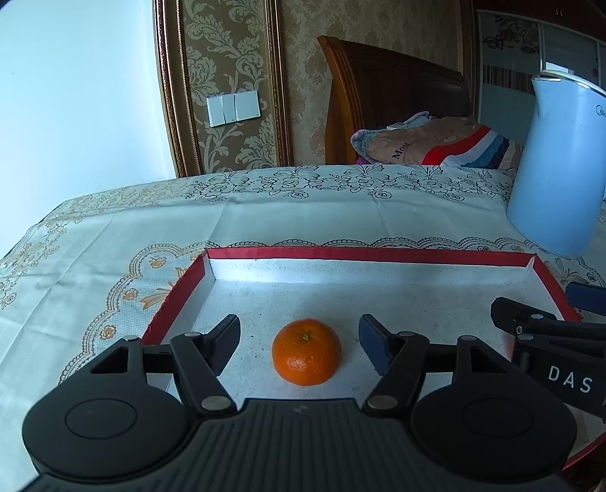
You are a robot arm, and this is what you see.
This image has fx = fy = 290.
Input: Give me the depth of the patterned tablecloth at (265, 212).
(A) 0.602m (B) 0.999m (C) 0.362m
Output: C
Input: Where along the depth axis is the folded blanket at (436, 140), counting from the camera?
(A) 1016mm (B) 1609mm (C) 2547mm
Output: A
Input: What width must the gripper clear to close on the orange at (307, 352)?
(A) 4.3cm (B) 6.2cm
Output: A
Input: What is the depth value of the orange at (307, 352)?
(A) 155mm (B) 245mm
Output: A
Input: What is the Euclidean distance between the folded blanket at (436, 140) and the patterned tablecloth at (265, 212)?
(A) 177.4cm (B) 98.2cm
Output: B
